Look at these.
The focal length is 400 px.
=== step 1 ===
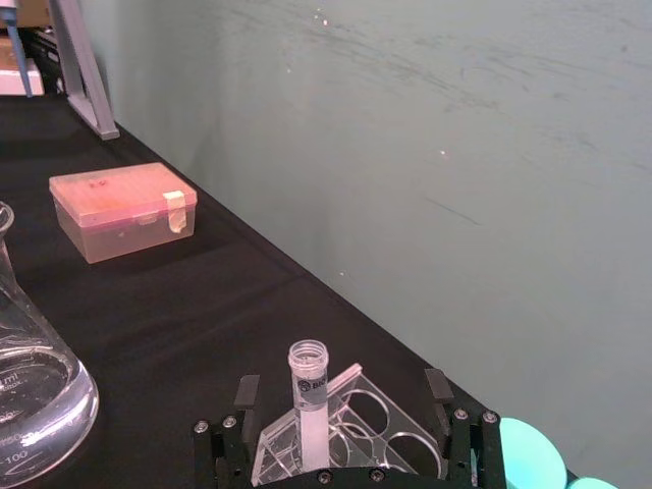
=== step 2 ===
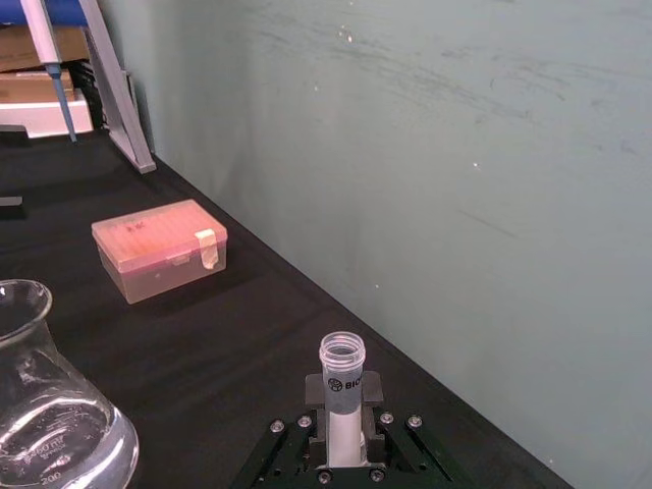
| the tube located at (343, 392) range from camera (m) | 0.15 |
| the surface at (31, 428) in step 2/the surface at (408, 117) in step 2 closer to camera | surface at (31, 428) in step 2 |
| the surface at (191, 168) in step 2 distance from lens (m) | 1.40 |
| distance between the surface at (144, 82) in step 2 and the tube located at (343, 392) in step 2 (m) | 1.60 |
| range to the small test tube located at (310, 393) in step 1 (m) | 0.19 |
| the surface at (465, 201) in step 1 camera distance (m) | 0.66 |
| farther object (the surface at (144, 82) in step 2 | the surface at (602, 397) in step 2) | surface at (144, 82) in step 2 |
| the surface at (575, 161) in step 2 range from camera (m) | 0.53 |
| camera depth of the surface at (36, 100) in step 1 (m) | 0.66 |
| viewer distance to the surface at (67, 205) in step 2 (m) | 0.53 |
